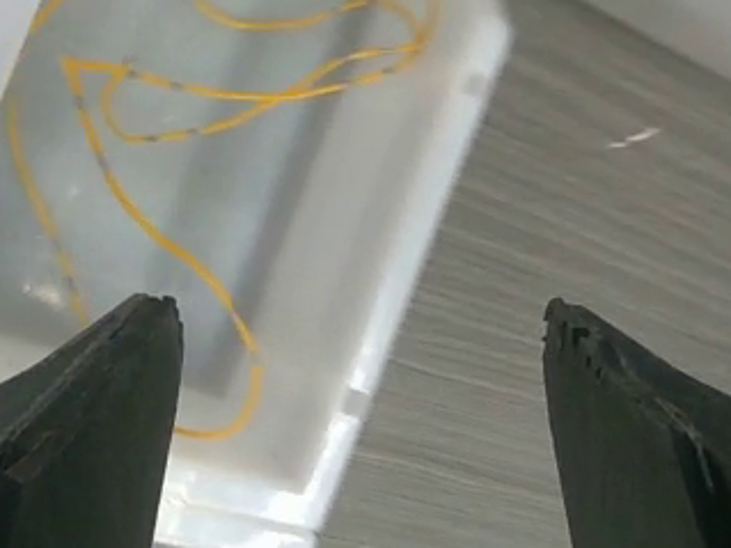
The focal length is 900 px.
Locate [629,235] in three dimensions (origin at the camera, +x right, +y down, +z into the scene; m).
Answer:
(0.106, -0.016, 0.359)

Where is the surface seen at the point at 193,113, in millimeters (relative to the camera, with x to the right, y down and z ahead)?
(-54, -50, 280)

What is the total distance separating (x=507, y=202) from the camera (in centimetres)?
33.4

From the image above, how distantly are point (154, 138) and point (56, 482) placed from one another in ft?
0.645

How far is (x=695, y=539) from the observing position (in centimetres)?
8.3

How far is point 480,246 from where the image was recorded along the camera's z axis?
332 mm

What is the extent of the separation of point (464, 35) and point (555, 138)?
0.114 m

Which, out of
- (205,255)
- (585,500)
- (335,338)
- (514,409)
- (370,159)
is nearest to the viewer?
(585,500)

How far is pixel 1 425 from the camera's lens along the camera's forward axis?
0.093 m

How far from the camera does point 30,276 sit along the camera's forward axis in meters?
0.269

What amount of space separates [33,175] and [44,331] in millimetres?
47

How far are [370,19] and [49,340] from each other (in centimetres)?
14.2

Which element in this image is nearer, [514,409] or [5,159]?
[5,159]

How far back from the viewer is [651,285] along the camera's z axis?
14.53 inches

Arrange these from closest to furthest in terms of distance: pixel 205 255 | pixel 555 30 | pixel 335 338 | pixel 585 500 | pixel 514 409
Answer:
pixel 585 500 → pixel 335 338 → pixel 205 255 → pixel 555 30 → pixel 514 409

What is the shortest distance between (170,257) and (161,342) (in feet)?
0.499

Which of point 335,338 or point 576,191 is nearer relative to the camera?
point 335,338

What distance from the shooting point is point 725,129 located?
37.0cm

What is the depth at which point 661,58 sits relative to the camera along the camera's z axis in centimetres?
35.1

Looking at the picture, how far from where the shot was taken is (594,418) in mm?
118

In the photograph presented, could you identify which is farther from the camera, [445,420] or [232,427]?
[445,420]

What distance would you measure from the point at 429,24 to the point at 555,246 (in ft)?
0.412

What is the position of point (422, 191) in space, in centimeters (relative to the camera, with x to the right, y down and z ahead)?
(1.5, -2.1, 23.2)
